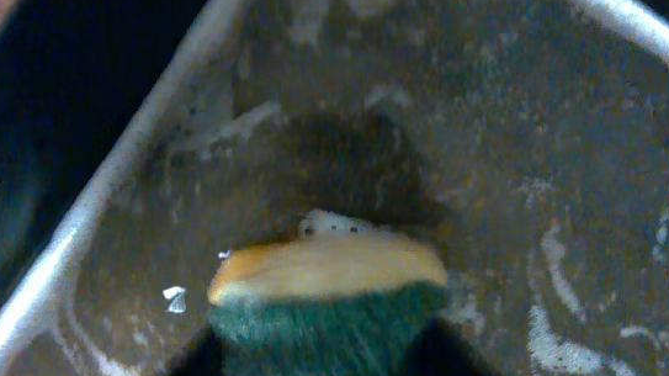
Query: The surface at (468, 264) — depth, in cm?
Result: 10.0
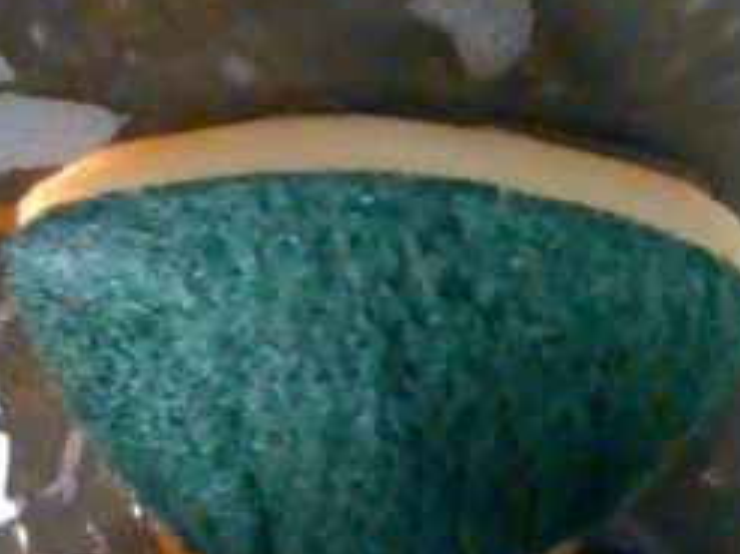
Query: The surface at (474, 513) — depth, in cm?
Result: 8.1
